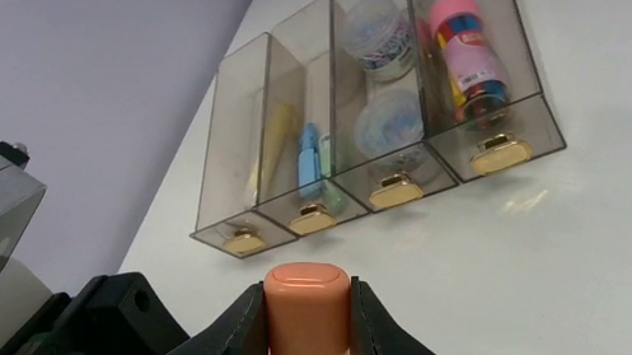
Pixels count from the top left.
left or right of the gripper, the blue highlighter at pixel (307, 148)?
left
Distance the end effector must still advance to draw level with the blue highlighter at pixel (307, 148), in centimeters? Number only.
29.6
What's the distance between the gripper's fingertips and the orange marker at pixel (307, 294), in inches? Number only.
0.8
